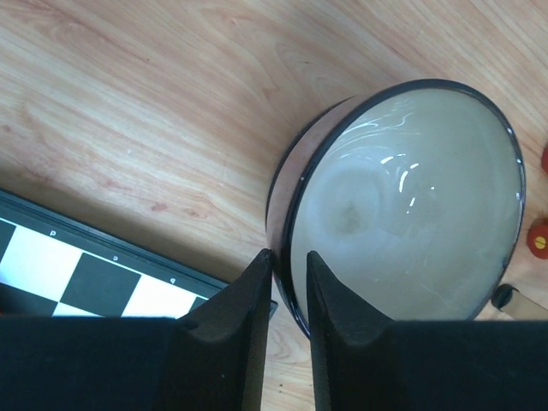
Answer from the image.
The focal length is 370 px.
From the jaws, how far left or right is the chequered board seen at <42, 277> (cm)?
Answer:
left: 14.1 centimeters
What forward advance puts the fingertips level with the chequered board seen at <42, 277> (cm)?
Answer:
2.0 centimeters
